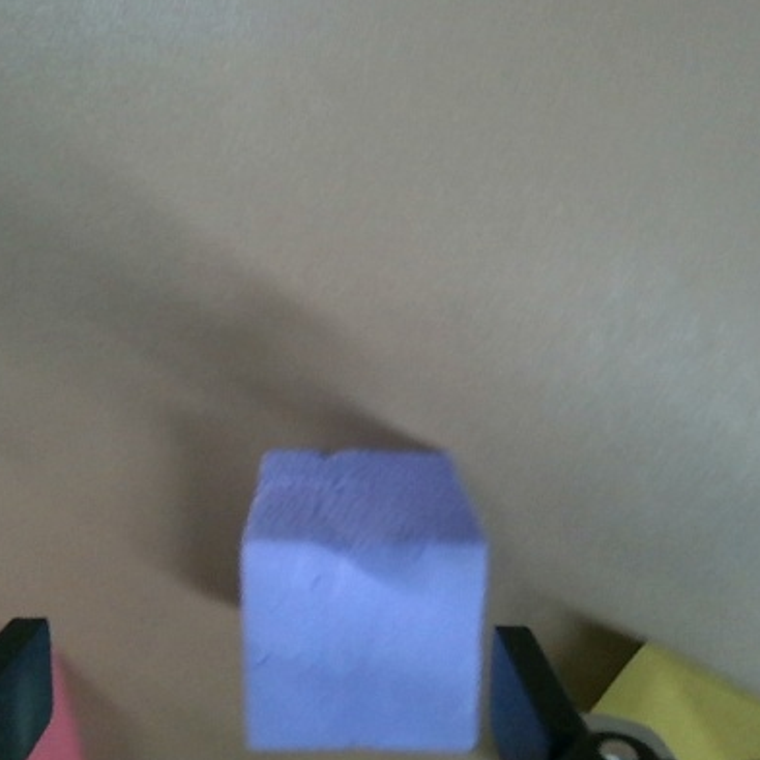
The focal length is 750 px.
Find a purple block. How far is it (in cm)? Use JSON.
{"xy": [362, 555], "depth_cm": 17.1}
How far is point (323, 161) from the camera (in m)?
0.212
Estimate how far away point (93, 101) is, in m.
0.209
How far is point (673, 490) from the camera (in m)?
0.236
